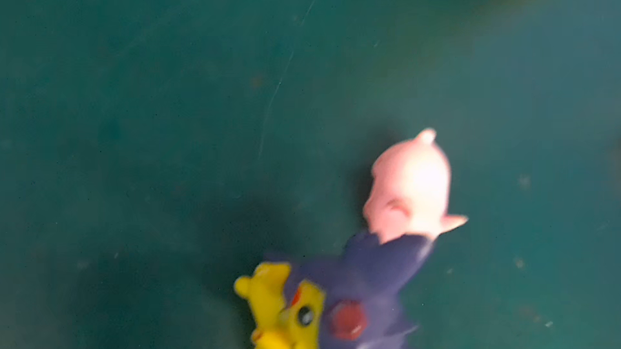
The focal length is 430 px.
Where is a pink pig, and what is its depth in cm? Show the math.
Position in the image: (407, 204)
Edge pixels: (363, 213), (449, 175)
Size in the image = sqrt((449 - 363)**2 + (213 - 175)**2) = 94 px
Actual size ~ 3.6 cm
Depth = focal length * actual size / size in the image = 430 * 3.6 / 94 = 16.5 cm
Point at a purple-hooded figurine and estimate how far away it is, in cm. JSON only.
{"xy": [334, 325], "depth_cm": 11.7}
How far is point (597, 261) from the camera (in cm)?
22.4
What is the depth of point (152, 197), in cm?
15.9
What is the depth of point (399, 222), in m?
0.169
